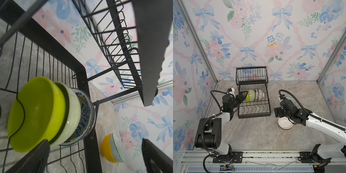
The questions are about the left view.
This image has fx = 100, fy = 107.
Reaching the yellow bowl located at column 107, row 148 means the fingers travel five centimetres right, twenty-nine centimetres down and nineteen centimetres forward.
